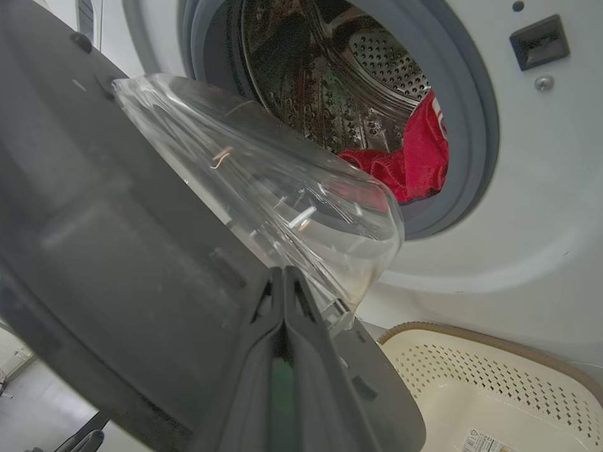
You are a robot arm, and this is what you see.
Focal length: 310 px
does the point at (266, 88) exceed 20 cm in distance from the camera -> Yes.
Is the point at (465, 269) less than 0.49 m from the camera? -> Yes.
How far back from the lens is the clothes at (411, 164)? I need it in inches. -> Approx. 14.6 in.
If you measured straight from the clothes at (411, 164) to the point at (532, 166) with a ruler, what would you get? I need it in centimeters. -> Approx. 16.4 cm.
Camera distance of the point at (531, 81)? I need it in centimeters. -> Approx. 17.2 cm.
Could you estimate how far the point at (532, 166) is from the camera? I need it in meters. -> Approx. 0.212 m.
